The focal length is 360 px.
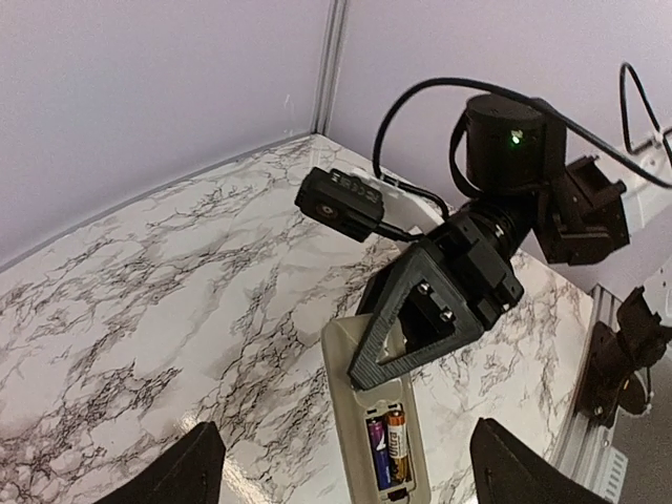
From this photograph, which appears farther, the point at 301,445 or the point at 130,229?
the point at 130,229

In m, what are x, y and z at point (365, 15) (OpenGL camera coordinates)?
(0.050, 0.524, -0.638)

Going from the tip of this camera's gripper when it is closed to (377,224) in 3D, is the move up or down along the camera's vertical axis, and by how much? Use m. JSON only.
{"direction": "up", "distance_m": 0.075}

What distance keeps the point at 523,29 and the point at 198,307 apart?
2.172 feet

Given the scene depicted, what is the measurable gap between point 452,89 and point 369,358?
0.60 meters

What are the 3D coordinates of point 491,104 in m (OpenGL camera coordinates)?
(0.102, 0.106, -0.213)

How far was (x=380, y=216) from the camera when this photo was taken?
0.705ft

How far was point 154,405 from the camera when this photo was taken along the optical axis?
30.6 cm

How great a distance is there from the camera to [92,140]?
0.44 metres

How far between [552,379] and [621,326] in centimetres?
12.0

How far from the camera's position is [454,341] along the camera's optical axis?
0.624 feet

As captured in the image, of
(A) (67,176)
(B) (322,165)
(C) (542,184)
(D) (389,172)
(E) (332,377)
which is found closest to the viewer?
(E) (332,377)

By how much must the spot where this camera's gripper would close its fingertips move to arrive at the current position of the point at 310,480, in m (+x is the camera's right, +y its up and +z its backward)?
(-0.031, -0.152, -0.192)

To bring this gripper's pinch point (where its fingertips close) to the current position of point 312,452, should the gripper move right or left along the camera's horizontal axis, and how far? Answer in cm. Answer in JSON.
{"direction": "left", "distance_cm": 3.0}

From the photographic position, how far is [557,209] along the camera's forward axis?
0.23 meters

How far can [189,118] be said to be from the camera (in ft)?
1.86

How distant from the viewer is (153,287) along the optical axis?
1.354 ft

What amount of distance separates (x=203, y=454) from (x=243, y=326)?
1.095 ft

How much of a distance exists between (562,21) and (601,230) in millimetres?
446

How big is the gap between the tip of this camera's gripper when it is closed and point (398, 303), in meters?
0.11

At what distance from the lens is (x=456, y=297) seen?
7.64 inches

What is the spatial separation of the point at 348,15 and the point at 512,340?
72.7 cm

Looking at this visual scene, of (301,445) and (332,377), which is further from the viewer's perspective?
(301,445)

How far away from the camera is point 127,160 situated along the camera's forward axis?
51.2cm

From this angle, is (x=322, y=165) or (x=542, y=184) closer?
(x=542, y=184)

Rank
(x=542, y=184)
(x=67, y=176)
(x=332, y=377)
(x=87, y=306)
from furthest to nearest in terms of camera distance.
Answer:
(x=67, y=176), (x=87, y=306), (x=542, y=184), (x=332, y=377)

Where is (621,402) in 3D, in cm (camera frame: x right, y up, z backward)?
(40.7, -20.9, -37.9)
